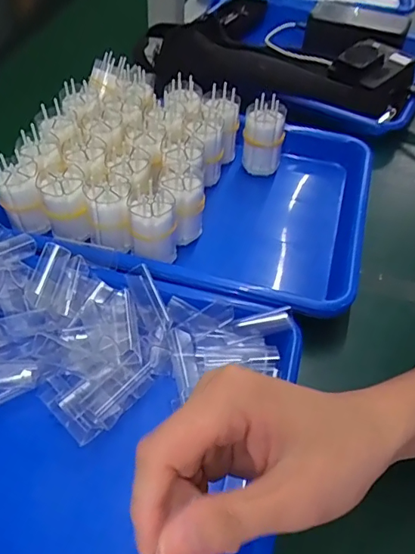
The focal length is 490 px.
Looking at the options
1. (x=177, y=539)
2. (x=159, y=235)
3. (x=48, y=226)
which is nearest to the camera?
(x=177, y=539)

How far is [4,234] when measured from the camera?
41.1 cm

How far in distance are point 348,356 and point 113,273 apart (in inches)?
8.17

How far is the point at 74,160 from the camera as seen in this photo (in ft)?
1.431

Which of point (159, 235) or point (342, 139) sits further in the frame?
point (342, 139)

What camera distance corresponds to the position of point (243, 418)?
0.199 metres

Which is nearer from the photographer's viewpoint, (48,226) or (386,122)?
(48,226)

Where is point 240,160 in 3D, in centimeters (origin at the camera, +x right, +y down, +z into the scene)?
(3.5, -12.4, 55.3)

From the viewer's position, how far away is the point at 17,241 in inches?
15.66

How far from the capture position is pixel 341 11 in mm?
721

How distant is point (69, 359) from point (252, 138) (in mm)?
291

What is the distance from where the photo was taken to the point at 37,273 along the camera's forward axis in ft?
1.280

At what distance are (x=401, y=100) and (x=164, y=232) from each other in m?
0.396

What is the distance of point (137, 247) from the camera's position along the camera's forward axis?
1.425 ft

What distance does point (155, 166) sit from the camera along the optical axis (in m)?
0.460

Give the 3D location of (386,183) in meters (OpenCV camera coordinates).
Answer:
(0.203, -0.104, 0.585)

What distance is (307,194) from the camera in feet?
1.724

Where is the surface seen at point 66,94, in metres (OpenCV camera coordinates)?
(-0.140, -0.178, 0.505)

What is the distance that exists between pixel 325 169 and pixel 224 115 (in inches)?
5.16

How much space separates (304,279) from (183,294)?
0.382ft

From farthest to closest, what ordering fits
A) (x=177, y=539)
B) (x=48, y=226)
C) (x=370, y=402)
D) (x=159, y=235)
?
(x=48, y=226) > (x=159, y=235) > (x=370, y=402) > (x=177, y=539)

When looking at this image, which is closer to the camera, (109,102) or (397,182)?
(109,102)
